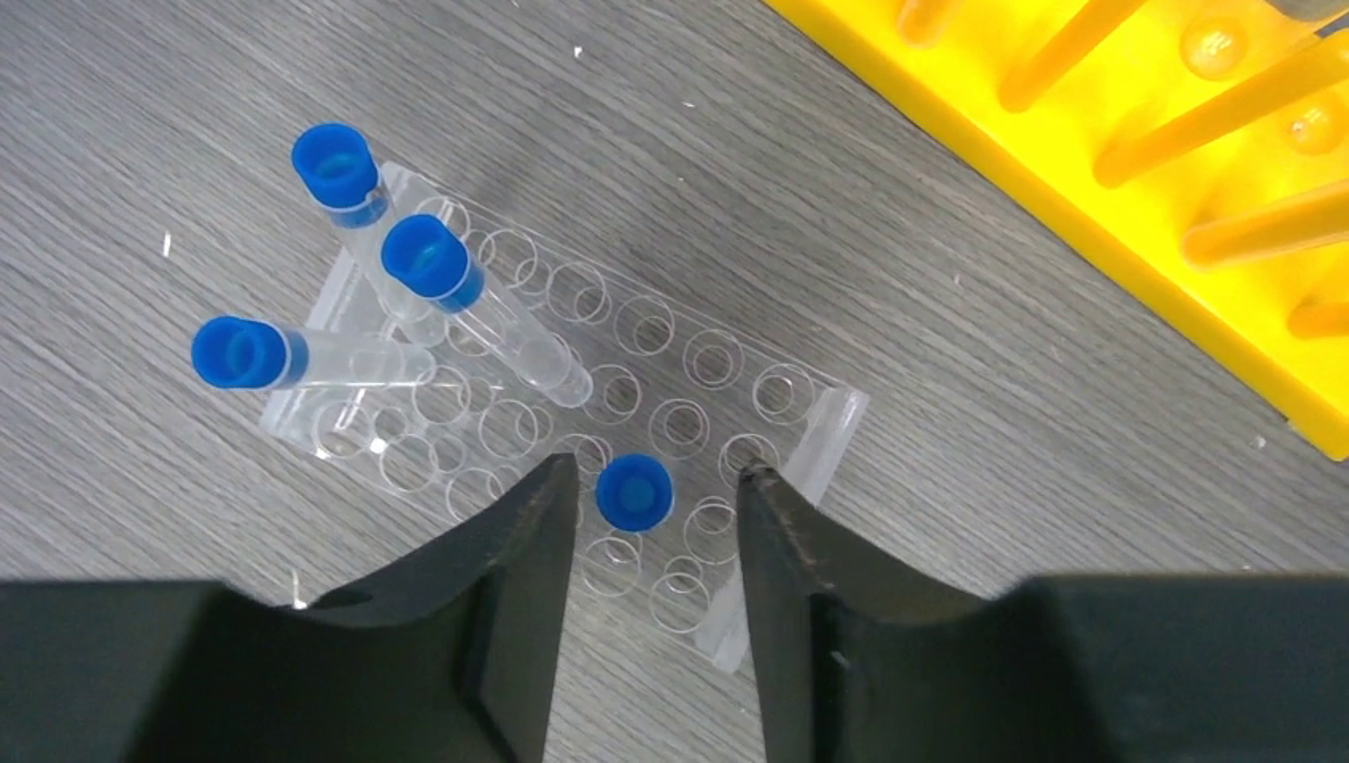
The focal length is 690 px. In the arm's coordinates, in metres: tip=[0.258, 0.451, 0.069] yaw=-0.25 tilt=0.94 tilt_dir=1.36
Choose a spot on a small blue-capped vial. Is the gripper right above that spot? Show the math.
Small blue-capped vial: at (633, 493)
Where the gripper would land: (652, 473)
Offset right in the picture ~ 0.000 m
Offset up in the picture ~ -0.001 m
Picture right, in the arm's axes = (cos(yaw), sin(yaw)) = (cos(-0.25), sin(-0.25)) = (0.969, -0.247)
Picture up, in the arm's axes = (-sin(yaw), cos(yaw)) = (0.247, 0.969)
Move = offset right * picture right + offset up * picture up = 0.000 * (0.969, -0.247) + (-0.001) * (0.247, 0.969) = (0.000, -0.001) m
New position = tip + move = (0.258, 0.451) + (0.000, -0.001) = (0.258, 0.450) m
Length of the move = sqrt(0.000**2 + (-0.001)**2) = 0.001 m
Lined up (within 0.02 m)? 0.001 < 0.02, so yes
